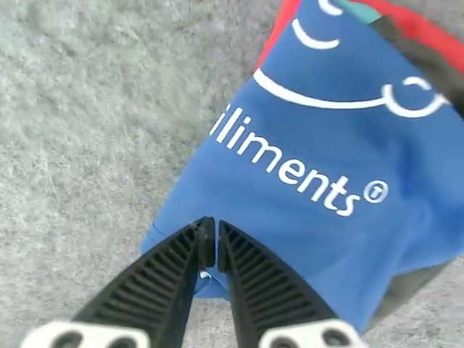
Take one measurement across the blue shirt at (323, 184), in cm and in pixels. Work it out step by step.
Physical span ≈ 13.9 cm
Edge pixels: (220, 115), (439, 262)
Apparent span = √((439 − 220)² + (262 − 115)²) = 264 px
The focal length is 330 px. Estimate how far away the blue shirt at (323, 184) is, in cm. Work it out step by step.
Depth = focal length × physical span ÷ apparent span = 330 × 13.9 ÷ 264 = 17.4 cm
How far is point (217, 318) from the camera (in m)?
0.274
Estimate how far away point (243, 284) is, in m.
0.096
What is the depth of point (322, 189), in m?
0.168
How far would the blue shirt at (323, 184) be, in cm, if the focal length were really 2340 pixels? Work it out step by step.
Depth = focal length × physical span ÷ apparent span = 2340 × 13.9 ÷ 264 = 123.2 cm
